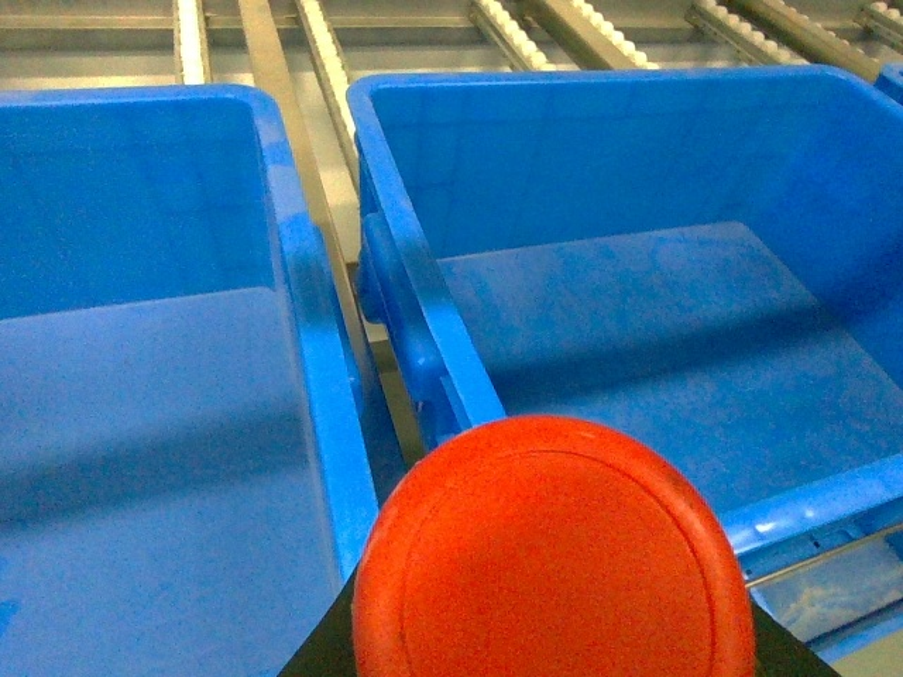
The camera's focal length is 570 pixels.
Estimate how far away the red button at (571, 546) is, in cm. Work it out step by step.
Actual size: about 4.3 cm
Edges: (367, 546), (731, 546)
Size in pixels = 731 - 367 = 364 px
Depth = focal length * actual size / size in pixels = 570 * 4.3 / 364 = 6.7 cm
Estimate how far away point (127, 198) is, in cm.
34.8
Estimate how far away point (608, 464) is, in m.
0.067
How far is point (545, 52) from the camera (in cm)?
93.6
